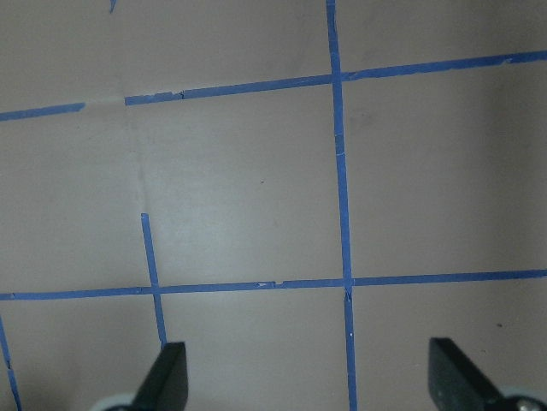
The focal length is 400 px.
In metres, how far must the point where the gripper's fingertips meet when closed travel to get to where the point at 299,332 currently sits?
0.360

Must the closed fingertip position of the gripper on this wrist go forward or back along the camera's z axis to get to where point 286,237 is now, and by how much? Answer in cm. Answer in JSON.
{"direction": "forward", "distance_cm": 32.2}

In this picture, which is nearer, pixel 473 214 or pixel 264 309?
pixel 473 214

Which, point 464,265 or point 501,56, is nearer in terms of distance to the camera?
point 501,56

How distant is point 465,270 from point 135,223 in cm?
40.6

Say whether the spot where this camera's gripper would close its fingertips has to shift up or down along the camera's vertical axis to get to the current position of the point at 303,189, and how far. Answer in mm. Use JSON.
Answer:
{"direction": "up", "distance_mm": 76}

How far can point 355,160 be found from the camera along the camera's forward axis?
455 mm

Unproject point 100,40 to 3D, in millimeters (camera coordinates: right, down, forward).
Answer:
(-209, -190, 463)

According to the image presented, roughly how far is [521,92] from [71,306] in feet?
2.005

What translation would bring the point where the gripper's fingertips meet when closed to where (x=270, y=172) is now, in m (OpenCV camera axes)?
(-0.020, -0.096, 0.309)

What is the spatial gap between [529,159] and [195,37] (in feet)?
1.302

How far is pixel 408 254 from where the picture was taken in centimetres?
46.9

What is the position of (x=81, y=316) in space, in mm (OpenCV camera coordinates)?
(-267, 154, 536)

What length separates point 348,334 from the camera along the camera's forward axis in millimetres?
496

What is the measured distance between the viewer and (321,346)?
19.82 inches

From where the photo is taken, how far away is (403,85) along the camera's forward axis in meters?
0.434

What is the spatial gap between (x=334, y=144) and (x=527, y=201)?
225 mm

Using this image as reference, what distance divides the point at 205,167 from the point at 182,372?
35.6 cm

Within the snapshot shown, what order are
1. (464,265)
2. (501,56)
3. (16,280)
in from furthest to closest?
(16,280), (464,265), (501,56)

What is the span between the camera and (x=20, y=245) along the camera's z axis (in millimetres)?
526

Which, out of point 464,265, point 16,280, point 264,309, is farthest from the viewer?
point 16,280

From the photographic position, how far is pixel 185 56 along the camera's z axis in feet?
1.492

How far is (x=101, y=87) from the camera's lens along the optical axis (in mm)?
473

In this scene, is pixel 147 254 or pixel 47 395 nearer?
pixel 147 254

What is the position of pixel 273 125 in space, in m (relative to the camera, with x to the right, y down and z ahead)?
(-0.005, -0.090, 0.458)

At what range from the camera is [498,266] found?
0.459 meters

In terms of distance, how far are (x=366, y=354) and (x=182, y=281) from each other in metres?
0.251
